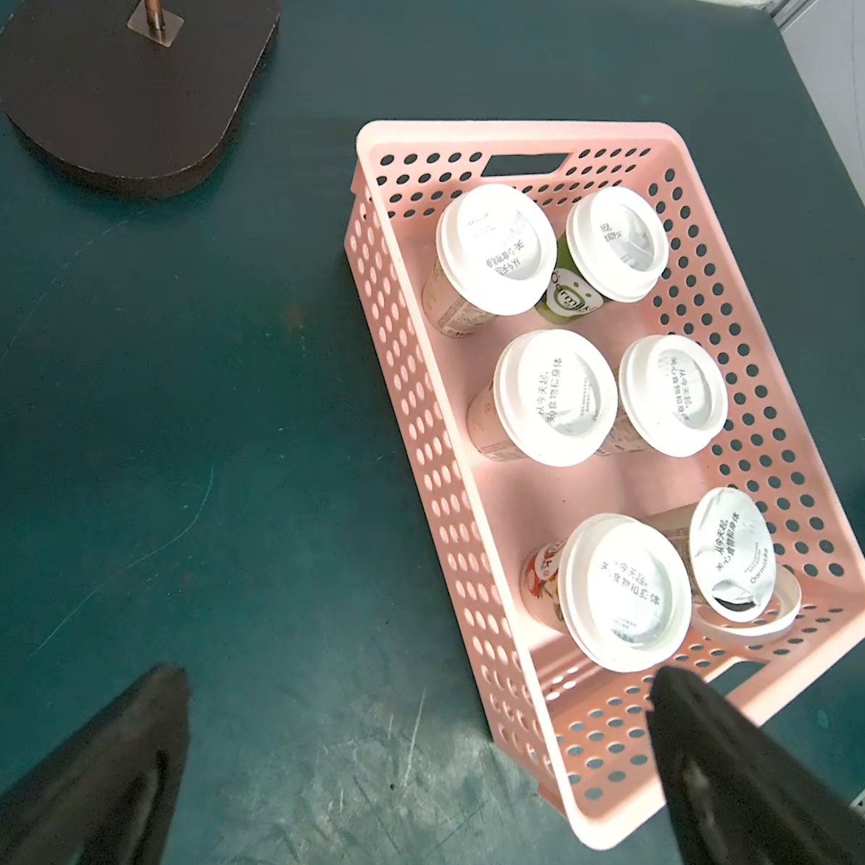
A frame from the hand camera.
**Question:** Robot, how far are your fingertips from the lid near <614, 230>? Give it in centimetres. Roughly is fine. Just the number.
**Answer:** 30

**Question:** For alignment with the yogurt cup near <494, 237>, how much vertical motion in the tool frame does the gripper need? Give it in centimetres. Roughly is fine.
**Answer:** up: 5

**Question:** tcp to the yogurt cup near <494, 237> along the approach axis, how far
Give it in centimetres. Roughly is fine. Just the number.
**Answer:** 23

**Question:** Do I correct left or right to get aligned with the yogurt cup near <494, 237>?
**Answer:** right

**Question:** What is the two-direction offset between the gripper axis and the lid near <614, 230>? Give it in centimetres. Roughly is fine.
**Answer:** right: 12 and up: 5

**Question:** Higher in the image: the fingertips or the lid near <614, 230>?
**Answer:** the lid near <614, 230>

